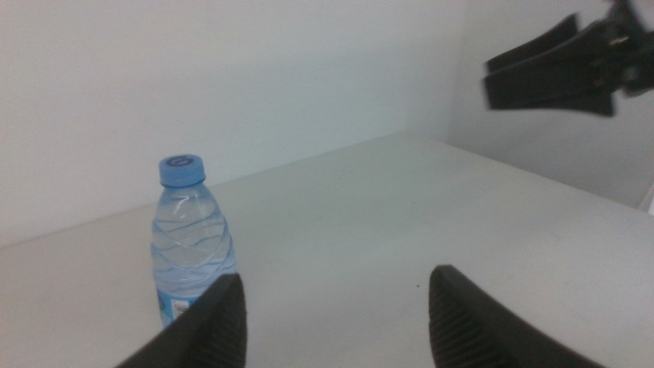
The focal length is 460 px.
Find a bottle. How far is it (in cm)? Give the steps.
Location: (191, 248)
Edges: (152, 244), (228, 230)
Apparent size = √((228 − 152)² + (244 − 230)²) = 77 px
Physical size ≈ 5.9 cm
Distance = focal length × physical size ÷ apparent size = 460 × 5.9 ÷ 77 = 35.2 cm
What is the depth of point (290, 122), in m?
0.74
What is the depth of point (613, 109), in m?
0.26
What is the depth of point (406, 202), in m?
0.67
